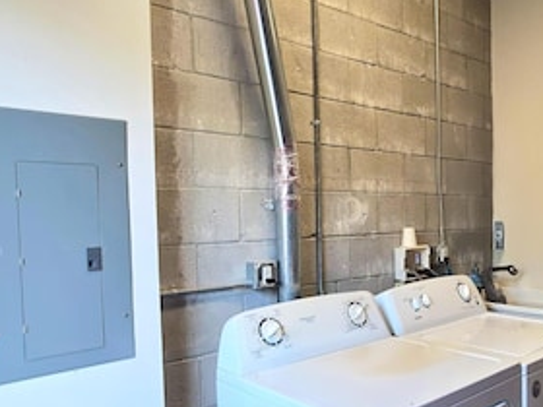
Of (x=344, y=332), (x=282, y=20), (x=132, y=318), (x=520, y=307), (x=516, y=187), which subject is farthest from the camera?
(x=516, y=187)

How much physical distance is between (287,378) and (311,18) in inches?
58.0

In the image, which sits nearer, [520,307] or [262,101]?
[262,101]

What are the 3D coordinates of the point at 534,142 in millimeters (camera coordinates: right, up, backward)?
(1504, 341, -2974)

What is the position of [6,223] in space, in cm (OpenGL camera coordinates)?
(-62, -5, -125)

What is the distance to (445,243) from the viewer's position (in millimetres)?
2766

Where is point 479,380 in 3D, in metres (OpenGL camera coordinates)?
(0.57, -0.49, -1.38)

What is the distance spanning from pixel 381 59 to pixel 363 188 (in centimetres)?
63

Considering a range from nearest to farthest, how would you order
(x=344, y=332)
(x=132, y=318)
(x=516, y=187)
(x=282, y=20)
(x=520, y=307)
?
(x=132, y=318) → (x=344, y=332) → (x=282, y=20) → (x=520, y=307) → (x=516, y=187)

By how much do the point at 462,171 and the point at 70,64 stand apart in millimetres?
2214

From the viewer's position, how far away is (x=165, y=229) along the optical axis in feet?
5.71

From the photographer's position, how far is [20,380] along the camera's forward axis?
4.12ft

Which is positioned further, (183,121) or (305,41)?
(305,41)

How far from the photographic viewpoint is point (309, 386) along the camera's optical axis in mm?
1383

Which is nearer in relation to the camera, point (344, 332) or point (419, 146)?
point (344, 332)

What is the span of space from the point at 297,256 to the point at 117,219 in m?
0.74

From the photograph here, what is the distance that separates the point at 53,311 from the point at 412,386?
3.10ft

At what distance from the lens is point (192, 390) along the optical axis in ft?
5.79

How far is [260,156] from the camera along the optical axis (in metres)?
2.01

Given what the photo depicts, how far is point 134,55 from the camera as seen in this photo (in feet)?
4.96

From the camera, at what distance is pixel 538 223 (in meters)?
2.95

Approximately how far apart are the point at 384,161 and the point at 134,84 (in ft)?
4.43

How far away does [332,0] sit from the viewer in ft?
7.59
